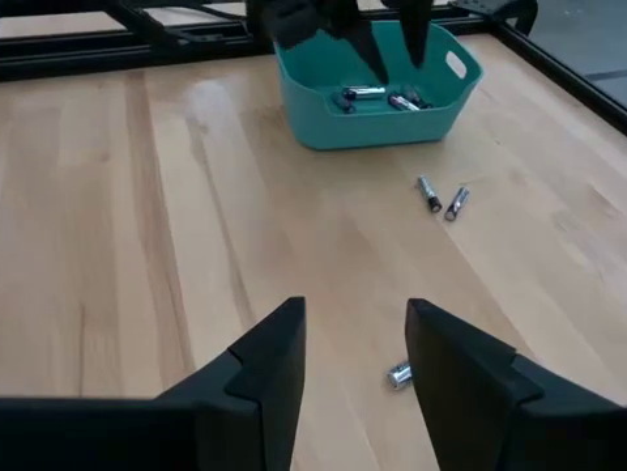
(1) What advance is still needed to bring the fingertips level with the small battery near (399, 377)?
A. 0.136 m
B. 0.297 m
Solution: A
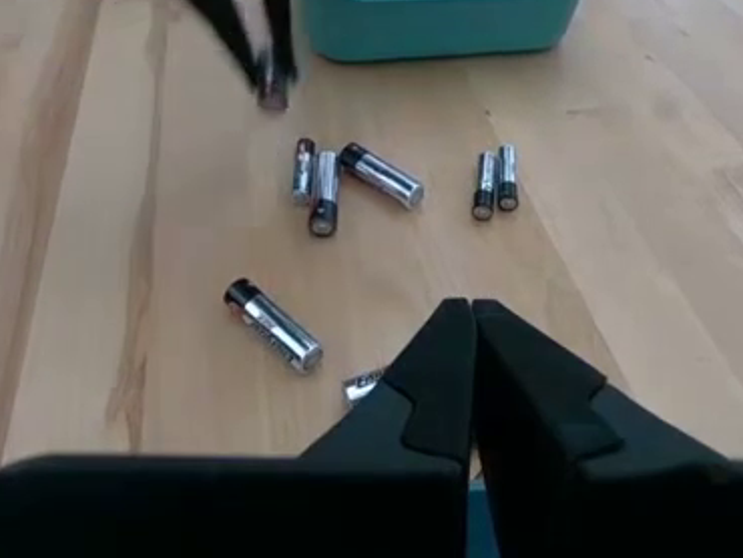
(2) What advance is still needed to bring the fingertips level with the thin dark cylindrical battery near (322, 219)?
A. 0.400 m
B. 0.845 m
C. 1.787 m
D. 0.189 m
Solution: D
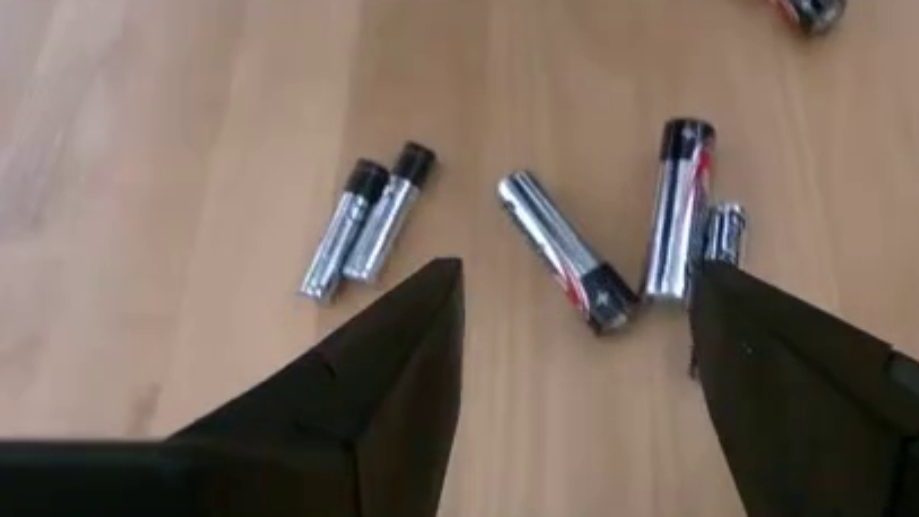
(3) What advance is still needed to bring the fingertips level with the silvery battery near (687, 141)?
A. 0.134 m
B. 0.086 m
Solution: B
